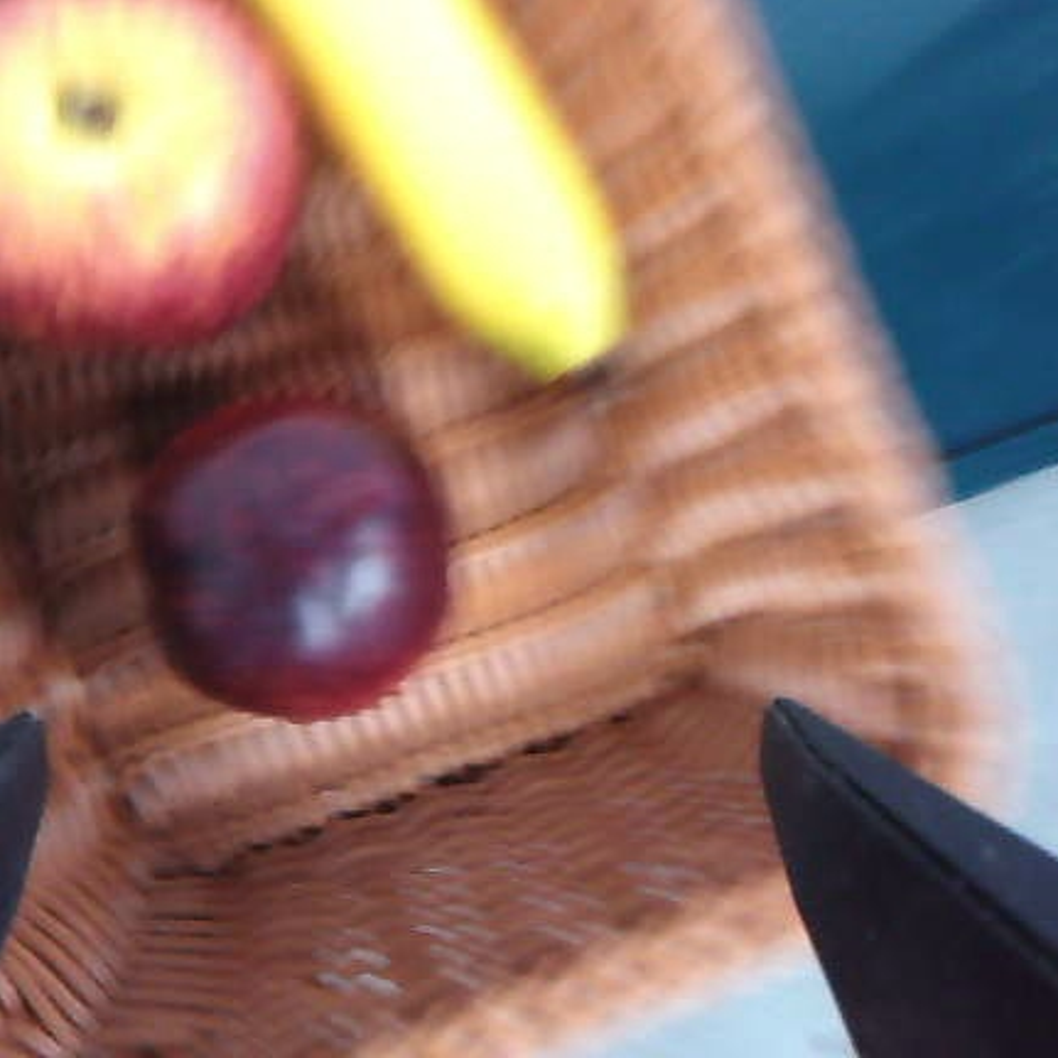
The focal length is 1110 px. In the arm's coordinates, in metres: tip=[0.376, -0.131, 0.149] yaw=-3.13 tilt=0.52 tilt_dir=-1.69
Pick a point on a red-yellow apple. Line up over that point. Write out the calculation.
Red-yellow apple: at (101, 141)
Where the gripper would land: (384, 706)
Error right in the picture ≈ -0.046 m
Error up in the picture ≈ 0.092 m
Picture right, in the arm's axes = (cos(yaw), sin(yaw)) = (cos(-3.13), sin(-3.13)) = (-1.000, -0.012)
Picture up, in the arm's axes = (-sin(yaw), cos(yaw)) = (0.012, -1.000)
Move = error right × picture right + error up × picture up = -0.046 × (-1.000, -0.012) + 0.092 × (0.012, -1.000) = (0.047, -0.091) m
Goal = tip + move = (0.376, -0.131) + (0.047, -0.091) = (0.423, -0.222) m
Length of the move = √(0.047² + (-0.091)²) = 0.102 m
Already lined up (within 0.02 m)? 0.102 ≥ 0.02, so no
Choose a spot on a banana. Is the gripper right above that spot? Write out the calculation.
Banana: at (413, 94)
Where the gripper would land: (384, 706)
Error right in the picture ≈ 0.006 m
Error up in the picture ≈ 0.113 m
Picture right, in the arm's axes = (cos(yaw), sin(yaw)) = (cos(-3.13), sin(-3.13)) = (-1.000, -0.012)
Picture up, in the arm's axes = (-sin(yaw), cos(yaw)) = (0.012, -1.000)
Move = error right × picture right + error up × picture up = 0.006 × (-1.000, -0.012) + 0.113 × (0.012, -1.000) = (-0.005, -0.113) m
Goal = tip + move = (0.376, -0.131) + (-0.005, -0.113) = (0.371, -0.244) m
Length of the move = √((-0.005)² + (-0.113)²) = 0.113 m
Lined up (within 0.02 m)? 0.113 ≥ 0.02, so no
